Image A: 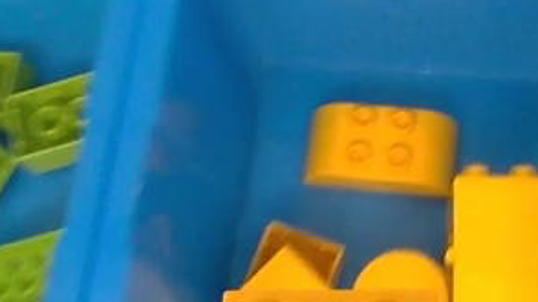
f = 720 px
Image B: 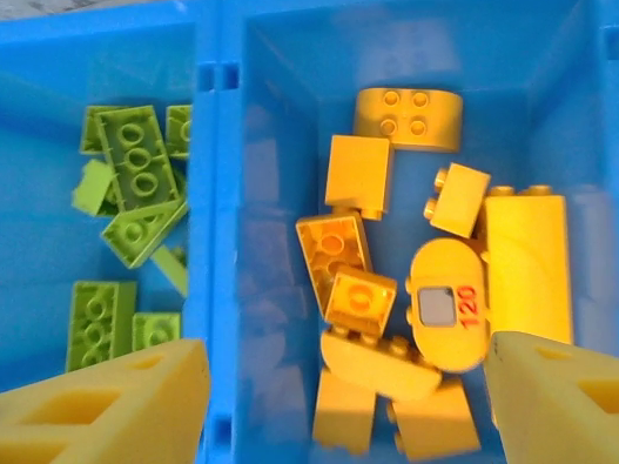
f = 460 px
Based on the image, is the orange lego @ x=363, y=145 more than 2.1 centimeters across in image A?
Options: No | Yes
Yes
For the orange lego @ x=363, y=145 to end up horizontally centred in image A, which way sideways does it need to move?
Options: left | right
left
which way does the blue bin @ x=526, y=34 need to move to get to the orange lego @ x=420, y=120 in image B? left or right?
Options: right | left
left
